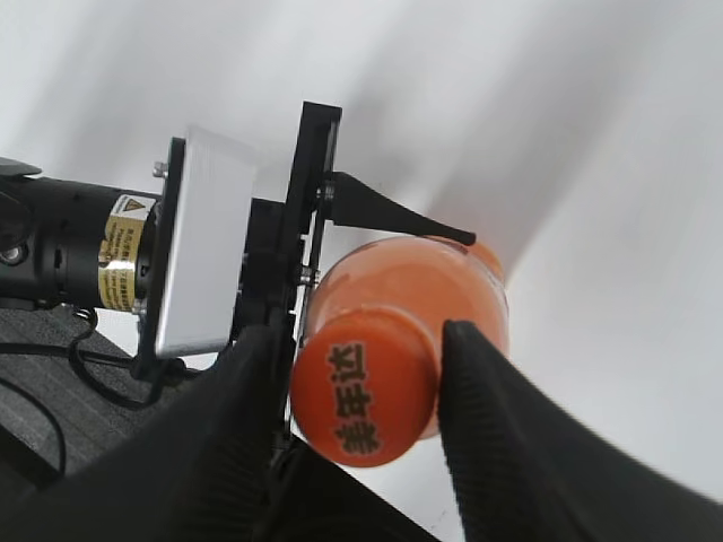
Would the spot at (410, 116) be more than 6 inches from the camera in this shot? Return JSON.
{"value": true}
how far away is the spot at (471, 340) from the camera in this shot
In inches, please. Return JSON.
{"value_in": 4.2}
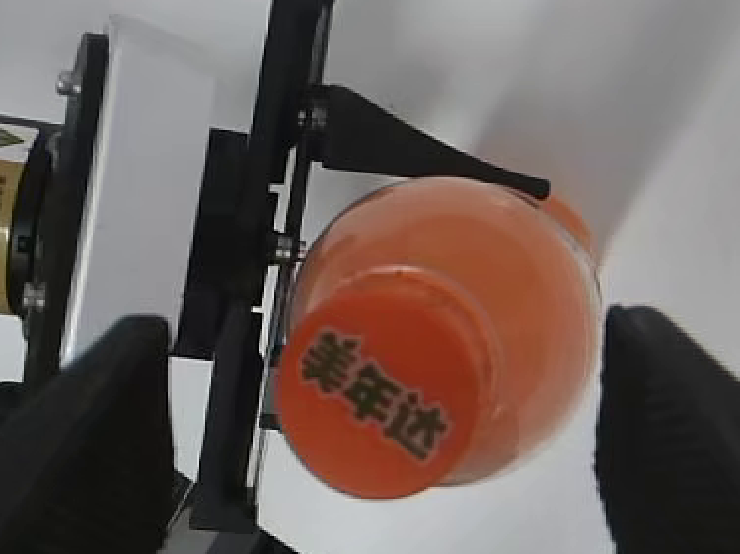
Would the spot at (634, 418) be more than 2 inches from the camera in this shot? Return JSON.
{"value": true}
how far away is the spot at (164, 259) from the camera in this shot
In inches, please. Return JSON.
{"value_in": 7.9}
